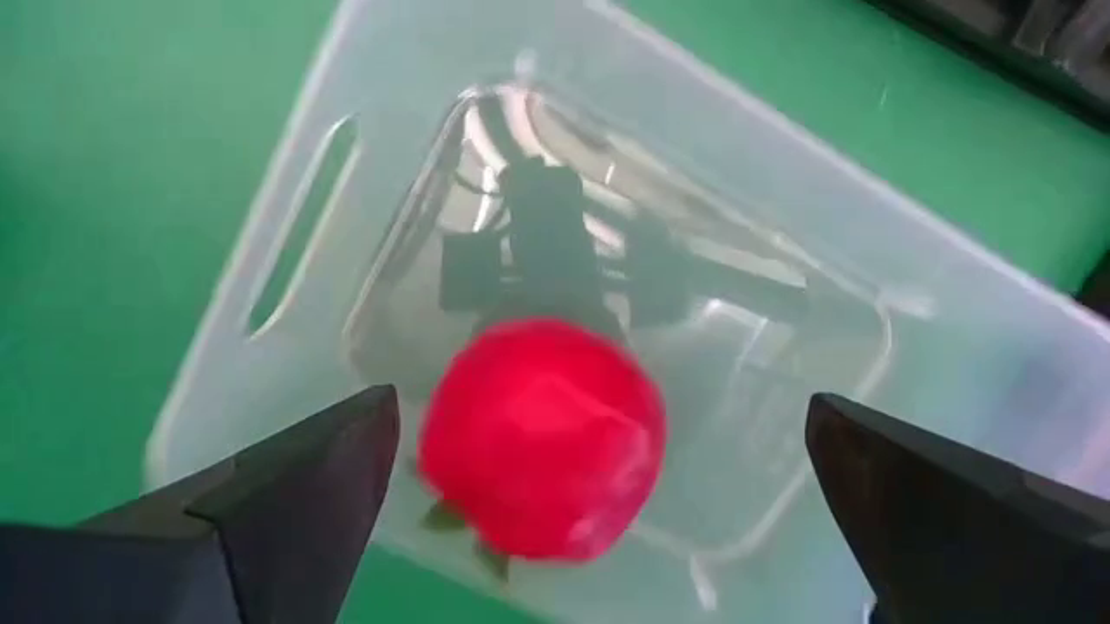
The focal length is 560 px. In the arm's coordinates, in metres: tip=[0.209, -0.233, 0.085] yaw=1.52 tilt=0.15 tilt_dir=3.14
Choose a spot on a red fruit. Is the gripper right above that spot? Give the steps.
Red fruit: pixel (545, 427)
Going straight down, the gripper lands at: (588, 316)
Offset right in the image ≈ -0.013 m
Offset up in the image ≈ -0.014 m
Image right, in the arm's axes = (cos(yaw), sin(yaw)) = (cos(1.52), sin(1.52)) = (0.051, 0.999)
Image up, in the arm's axes = (-sin(yaw), cos(yaw)) = (-0.999, 0.051)
Move = offset right × image right + offset up × image up = -0.013 × (0.051, 0.999) + (-0.014) × (-0.999, 0.051) = (0.013, -0.014) m
Goal = tip + move = (0.209, -0.233) + (0.013, -0.014) = (0.222, -0.247) m
Distance to move = √(0.013² + (-0.014)²) = 0.019 m
Lined up (within 0.02 m)? 0.019 < 0.02, so yes
